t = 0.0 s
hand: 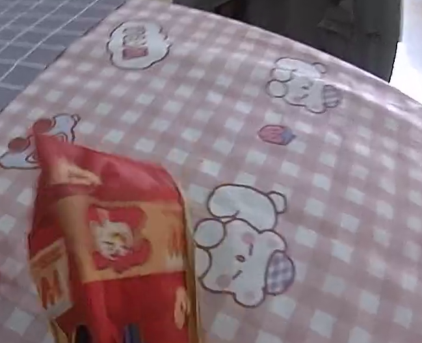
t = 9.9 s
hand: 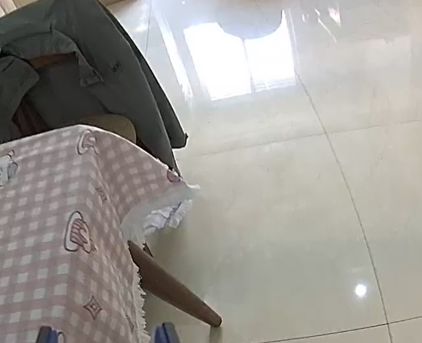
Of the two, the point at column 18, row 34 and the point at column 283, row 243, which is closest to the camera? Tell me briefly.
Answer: It looks like the point at column 18, row 34 is nearer.
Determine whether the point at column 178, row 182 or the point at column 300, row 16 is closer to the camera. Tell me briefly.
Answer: The point at column 178, row 182 is the nearer one.
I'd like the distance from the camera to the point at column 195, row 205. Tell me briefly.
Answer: 138.8 centimetres.
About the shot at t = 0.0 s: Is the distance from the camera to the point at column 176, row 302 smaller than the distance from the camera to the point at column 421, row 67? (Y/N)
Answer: Y
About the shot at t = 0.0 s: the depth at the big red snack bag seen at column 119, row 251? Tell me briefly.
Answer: Roughly 12.1 centimetres.
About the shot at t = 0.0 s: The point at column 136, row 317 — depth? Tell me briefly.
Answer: Depth: 11.8 centimetres.
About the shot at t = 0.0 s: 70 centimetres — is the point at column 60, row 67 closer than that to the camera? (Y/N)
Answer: Y
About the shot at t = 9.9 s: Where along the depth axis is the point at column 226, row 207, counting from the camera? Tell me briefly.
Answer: Looks like 135.0 centimetres.
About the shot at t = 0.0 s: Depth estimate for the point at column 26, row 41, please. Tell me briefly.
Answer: The depth is 37.2 centimetres.
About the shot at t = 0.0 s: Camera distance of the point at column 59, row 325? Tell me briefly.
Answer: It's about 12.1 centimetres away.
